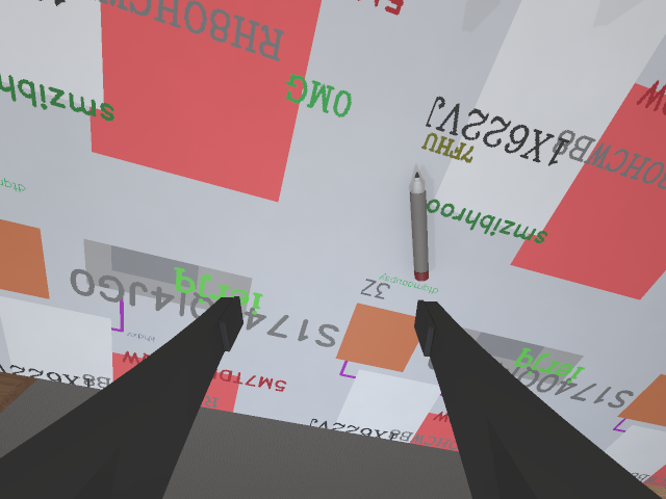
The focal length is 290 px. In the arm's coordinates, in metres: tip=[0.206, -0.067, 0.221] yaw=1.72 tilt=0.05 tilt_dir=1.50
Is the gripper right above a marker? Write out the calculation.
Marker: pixel (419, 230)
Where the gripper would land: (328, 201)
Offset right in the image ≈ 0.077 m
Offset up in the image ≈ -0.022 m
Image right, in the arm's axes = (cos(yaw), sin(yaw)) = (cos(1.72), sin(1.72)) = (-0.149, 0.989)
Image up, in the arm's axes = (-sin(yaw), cos(yaw)) = (-0.989, -0.149)
Move = offset right · image right + offset up · image up = 0.077 · (-0.149, 0.989) + (-0.022) · (-0.989, -0.149) = (0.010, 0.079) m
Goal = tip + move = (0.206, -0.067) + (0.010, 0.079) = (0.216, 0.012) m
Length of the move = √(0.010² + 0.079²) = 0.080 m
Lined up (within 0.02 m)? 0.080 ≥ 0.02, so no
